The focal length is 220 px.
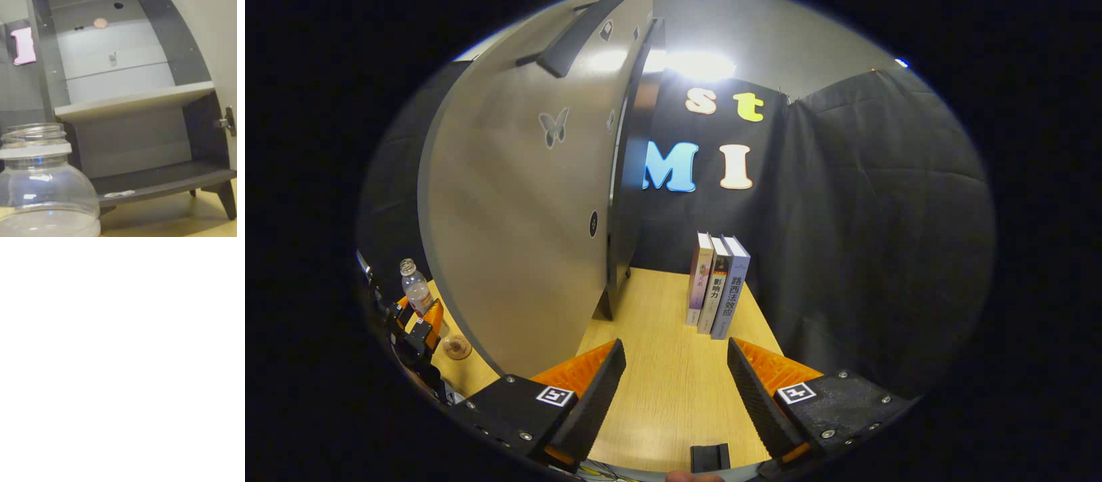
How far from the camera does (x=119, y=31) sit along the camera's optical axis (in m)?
0.64

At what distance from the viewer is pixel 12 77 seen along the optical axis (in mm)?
1080

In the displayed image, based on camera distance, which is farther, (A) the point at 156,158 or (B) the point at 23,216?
(A) the point at 156,158

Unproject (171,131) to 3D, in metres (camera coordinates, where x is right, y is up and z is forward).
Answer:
(0.150, -0.038, 0.597)

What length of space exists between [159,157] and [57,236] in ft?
1.73

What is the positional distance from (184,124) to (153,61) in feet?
0.71

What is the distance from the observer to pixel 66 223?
8.7cm

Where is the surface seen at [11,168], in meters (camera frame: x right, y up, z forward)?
(-0.050, -0.027, 0.092)

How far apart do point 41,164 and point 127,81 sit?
0.54 m

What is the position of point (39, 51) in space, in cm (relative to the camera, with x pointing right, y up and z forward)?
(-14.4, 15.0, 38.0)

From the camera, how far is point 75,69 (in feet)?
2.01

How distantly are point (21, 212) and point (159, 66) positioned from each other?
60.7 centimetres

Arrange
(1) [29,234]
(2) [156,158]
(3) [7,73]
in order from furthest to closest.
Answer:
(3) [7,73]
(2) [156,158]
(1) [29,234]

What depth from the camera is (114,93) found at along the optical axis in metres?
0.61

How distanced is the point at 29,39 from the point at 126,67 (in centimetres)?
89.4

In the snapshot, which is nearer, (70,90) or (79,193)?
(79,193)

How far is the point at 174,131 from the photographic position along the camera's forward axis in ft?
1.96

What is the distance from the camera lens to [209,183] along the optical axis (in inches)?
12.90

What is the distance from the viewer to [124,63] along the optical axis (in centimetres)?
62.1

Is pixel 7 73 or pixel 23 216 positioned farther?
pixel 7 73

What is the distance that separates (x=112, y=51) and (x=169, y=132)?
307 mm

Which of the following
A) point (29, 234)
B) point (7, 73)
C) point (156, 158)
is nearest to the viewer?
point (29, 234)

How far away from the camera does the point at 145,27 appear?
644 millimetres
